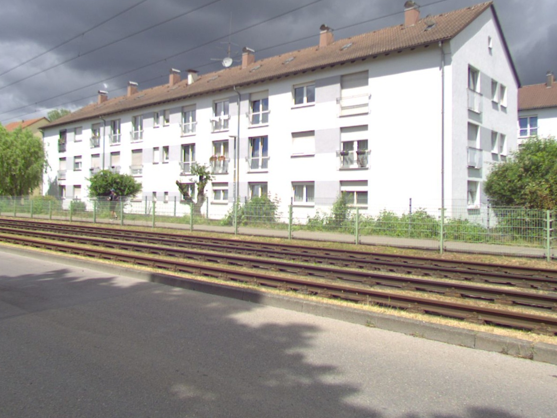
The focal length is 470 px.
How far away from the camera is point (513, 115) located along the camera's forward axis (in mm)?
28541

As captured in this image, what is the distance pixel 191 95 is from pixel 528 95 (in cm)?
3673

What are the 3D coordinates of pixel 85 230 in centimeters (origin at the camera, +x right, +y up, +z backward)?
(-890, -96, -2121)

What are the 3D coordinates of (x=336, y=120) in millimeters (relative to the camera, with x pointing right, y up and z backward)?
(3053, 4614, -24920)

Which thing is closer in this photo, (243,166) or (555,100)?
(243,166)

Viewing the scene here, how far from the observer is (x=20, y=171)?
42.4 meters

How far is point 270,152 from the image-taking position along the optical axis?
2795 cm

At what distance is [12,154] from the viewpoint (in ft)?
136

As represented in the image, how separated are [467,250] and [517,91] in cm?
2122

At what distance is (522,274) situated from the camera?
10.0m

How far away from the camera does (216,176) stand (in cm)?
3110

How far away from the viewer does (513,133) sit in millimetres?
28422

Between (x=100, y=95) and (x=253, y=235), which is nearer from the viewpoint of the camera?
(x=253, y=235)

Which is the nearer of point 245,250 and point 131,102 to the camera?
point 245,250

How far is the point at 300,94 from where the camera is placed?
2707 centimetres

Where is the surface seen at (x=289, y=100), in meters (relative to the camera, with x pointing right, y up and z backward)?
(0.61, 6.17, -27.01)

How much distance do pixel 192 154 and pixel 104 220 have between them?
11687mm

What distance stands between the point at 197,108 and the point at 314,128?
34.1ft

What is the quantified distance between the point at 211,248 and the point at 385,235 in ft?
20.4

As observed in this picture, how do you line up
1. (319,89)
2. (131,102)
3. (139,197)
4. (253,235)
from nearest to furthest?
(253,235) < (319,89) < (139,197) < (131,102)

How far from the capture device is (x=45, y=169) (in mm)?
44769

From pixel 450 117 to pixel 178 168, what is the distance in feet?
65.0

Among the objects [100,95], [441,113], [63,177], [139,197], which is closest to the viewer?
[441,113]
